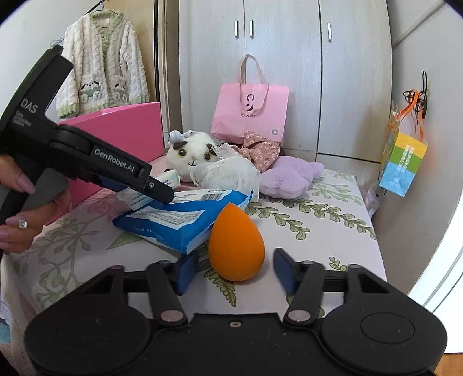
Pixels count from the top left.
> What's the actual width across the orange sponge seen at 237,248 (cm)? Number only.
3.9
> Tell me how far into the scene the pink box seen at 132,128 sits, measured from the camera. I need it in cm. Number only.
31.9
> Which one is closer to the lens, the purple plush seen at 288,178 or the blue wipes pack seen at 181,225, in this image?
blue wipes pack
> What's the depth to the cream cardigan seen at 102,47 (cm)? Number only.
74.2
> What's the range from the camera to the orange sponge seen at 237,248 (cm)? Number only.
12.3
